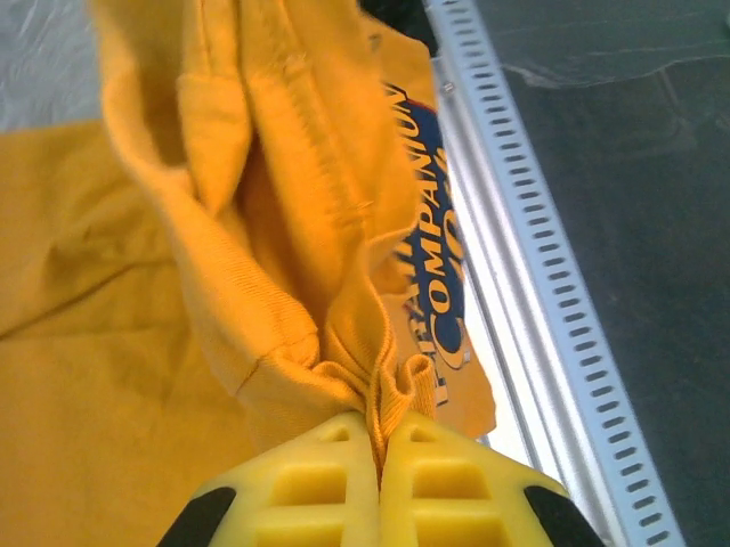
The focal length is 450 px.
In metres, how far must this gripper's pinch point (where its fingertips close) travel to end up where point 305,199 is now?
0.055

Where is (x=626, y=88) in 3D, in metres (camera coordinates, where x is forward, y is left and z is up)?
(0.390, -0.226, 0.164)

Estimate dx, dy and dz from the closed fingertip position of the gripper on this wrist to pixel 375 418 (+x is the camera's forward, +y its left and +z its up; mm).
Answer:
(-13, 0, 9)

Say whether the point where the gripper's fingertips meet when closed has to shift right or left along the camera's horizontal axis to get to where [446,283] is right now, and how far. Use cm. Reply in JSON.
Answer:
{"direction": "right", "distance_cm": 3.8}

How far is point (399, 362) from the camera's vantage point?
0.290 feet

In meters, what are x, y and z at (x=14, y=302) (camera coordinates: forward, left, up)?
(0.255, 0.205, -0.016)

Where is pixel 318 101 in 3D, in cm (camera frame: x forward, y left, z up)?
(9.8, 1.1, 3.8)

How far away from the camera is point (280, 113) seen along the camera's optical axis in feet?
0.320

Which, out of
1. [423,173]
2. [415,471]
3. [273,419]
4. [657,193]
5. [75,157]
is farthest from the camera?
[657,193]

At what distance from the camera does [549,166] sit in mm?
356

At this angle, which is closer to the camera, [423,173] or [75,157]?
[423,173]

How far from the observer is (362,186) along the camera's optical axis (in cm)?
10.3

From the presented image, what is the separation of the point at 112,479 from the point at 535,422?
0.260 m

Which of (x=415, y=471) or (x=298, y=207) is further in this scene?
(x=298, y=207)

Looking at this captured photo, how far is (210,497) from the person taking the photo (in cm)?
6.1

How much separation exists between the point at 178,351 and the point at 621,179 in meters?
0.357

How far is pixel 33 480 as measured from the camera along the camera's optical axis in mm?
236

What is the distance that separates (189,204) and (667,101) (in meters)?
0.451

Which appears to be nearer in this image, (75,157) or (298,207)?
(298,207)

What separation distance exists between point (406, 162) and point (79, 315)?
0.798ft

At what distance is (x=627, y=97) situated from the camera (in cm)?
38.8

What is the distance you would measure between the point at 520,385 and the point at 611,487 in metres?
0.090

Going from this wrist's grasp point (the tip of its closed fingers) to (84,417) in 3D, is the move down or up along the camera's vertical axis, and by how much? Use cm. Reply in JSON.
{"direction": "down", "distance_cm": 4.6}

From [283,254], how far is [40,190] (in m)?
0.256

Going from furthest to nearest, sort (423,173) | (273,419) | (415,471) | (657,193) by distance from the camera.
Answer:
(657,193) > (423,173) > (273,419) > (415,471)

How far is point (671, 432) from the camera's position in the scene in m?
0.315

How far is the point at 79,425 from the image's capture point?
24.7 cm
